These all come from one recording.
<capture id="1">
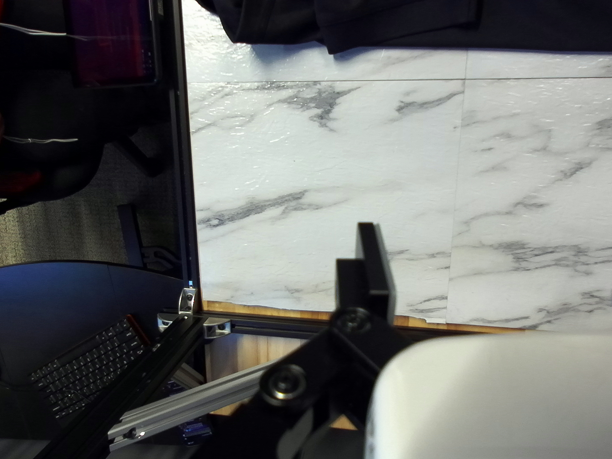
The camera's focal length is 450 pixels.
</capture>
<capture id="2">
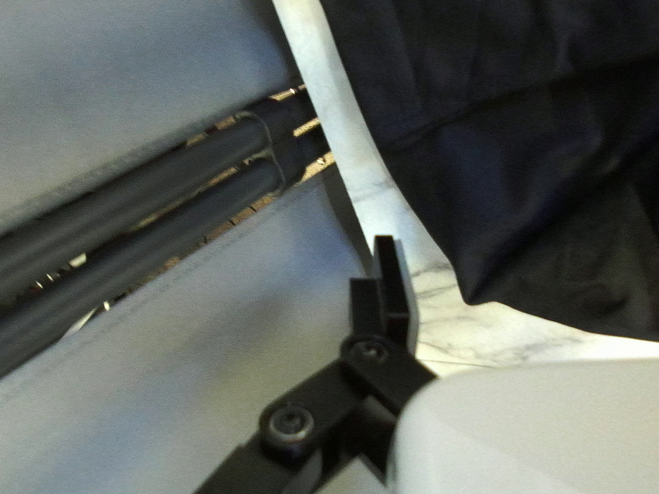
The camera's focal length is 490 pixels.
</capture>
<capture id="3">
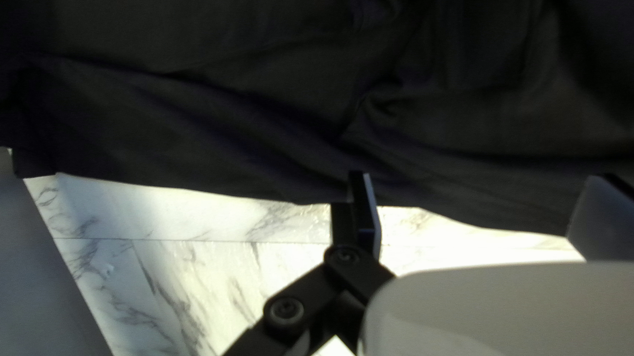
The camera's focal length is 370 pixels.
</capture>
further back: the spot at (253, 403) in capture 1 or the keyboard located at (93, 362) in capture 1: keyboard located at (93, 362) in capture 1
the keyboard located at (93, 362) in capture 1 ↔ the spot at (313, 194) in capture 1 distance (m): 0.615
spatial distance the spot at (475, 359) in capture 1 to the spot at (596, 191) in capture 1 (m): 0.480
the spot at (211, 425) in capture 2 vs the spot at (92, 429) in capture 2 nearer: spot at (92, 429) in capture 2
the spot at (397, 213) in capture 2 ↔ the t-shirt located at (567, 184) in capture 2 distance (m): 0.091
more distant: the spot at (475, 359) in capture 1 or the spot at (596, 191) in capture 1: spot at (596, 191) in capture 1
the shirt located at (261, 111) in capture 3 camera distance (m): 0.269
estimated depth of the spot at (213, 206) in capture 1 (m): 0.546
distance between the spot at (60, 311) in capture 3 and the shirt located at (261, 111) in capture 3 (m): 0.469
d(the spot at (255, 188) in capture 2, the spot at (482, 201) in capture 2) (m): 0.115
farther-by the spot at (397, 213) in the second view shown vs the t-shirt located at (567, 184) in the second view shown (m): 0.070
